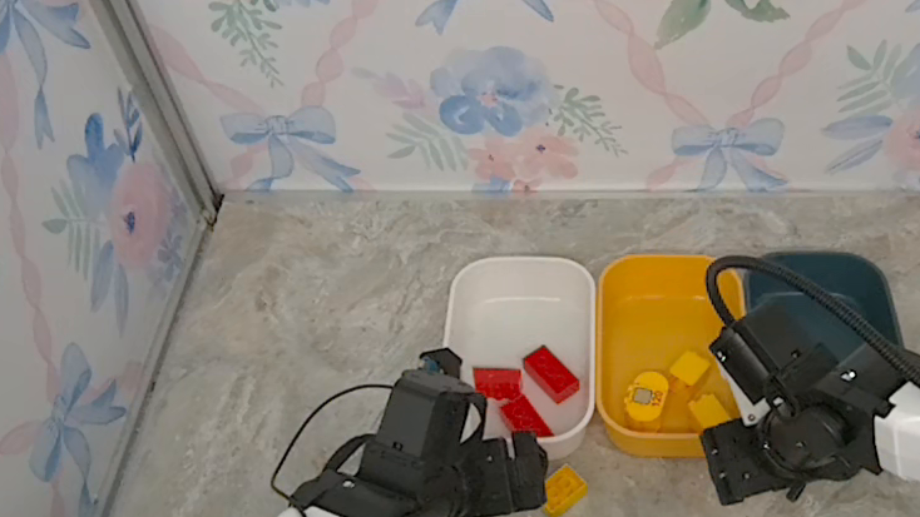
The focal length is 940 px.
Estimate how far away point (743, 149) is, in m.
1.220
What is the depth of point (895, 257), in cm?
117.3
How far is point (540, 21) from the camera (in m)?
1.068
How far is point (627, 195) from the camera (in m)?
1.234
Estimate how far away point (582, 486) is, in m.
0.959
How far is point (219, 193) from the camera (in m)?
1.251
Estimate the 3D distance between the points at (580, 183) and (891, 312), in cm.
44.4
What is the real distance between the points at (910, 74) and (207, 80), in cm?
84.8
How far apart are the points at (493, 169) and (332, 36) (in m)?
0.264
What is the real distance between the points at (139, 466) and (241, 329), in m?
0.188
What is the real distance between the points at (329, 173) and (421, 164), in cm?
12.7
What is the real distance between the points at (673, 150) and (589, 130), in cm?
11.4
